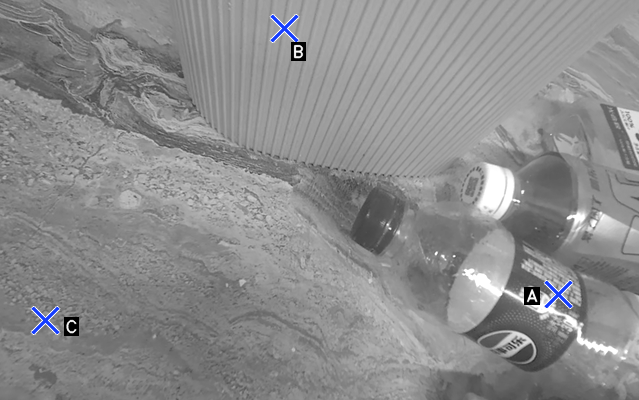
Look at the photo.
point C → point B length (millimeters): 157
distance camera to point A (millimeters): 171
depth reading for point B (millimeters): 150
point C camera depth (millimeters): 174
